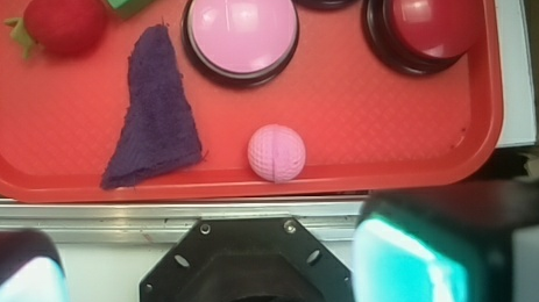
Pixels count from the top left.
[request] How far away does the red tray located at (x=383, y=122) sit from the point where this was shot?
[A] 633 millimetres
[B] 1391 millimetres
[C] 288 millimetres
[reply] C
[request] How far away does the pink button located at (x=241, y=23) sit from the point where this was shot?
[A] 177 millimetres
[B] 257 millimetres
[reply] B
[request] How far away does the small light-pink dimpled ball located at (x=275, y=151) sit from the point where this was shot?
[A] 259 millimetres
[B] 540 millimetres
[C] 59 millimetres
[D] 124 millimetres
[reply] A
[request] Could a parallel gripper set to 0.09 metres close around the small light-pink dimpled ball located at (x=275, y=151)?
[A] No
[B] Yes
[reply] B
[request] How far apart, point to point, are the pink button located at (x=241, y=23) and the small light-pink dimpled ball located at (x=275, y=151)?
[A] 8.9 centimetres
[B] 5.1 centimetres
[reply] A
